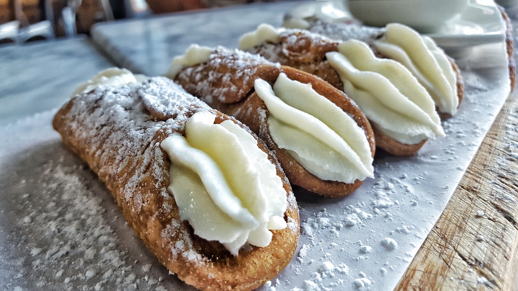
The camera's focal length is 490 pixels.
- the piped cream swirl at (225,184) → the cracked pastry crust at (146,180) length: 29 millimeters
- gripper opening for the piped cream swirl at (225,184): 32 millimeters
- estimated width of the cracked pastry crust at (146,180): 51 millimeters
